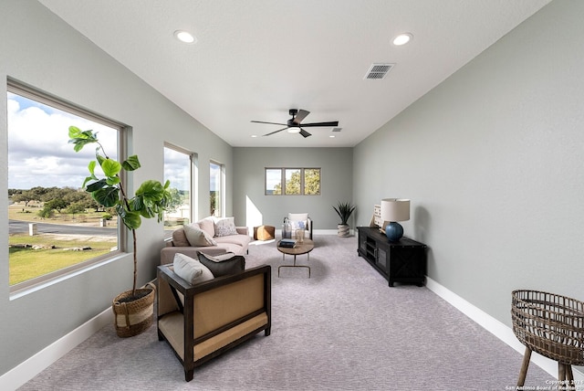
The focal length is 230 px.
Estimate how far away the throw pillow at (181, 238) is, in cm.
340.0
